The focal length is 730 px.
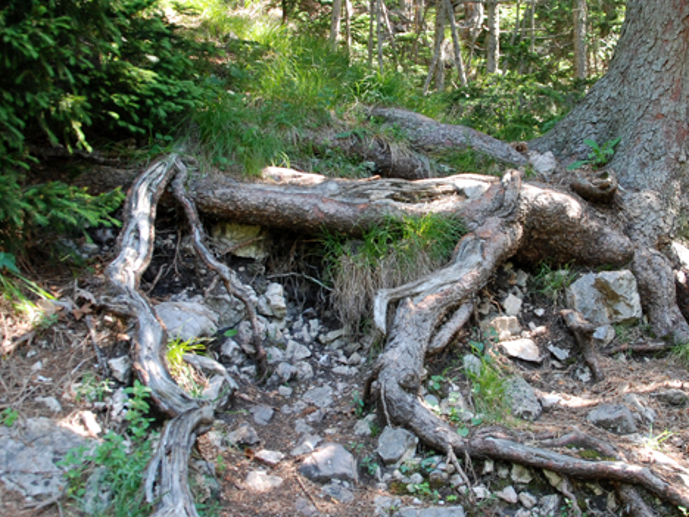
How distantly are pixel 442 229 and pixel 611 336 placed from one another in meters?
1.48

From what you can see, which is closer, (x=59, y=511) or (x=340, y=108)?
(x=59, y=511)

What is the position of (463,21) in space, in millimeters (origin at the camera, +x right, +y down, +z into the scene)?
(3065, -6121, 18314)

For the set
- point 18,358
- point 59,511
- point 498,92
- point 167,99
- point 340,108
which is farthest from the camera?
point 498,92

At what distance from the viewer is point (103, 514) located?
337 centimetres

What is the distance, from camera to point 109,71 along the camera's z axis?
457 cm

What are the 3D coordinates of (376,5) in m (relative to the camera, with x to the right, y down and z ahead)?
(0.61, -4.85, 13.68)

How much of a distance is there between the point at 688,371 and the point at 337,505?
268 centimetres

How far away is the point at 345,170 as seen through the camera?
601 cm

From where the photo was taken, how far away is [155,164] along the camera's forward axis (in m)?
5.17

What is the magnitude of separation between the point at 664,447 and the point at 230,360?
2706mm

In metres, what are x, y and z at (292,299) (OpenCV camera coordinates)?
(-0.37, 0.29, 5.49)

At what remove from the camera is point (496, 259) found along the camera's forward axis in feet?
17.0

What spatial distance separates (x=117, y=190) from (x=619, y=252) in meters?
3.71

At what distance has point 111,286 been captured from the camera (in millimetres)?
4419

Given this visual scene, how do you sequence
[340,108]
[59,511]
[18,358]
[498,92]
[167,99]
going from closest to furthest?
[59,511], [18,358], [167,99], [340,108], [498,92]

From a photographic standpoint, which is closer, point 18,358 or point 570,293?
point 18,358

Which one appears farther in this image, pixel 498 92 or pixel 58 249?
pixel 498 92

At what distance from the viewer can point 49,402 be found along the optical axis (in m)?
3.88

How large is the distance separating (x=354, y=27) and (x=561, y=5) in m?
5.90

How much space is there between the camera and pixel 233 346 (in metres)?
4.89

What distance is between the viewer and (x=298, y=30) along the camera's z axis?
25.8 feet

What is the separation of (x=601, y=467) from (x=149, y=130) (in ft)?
12.6
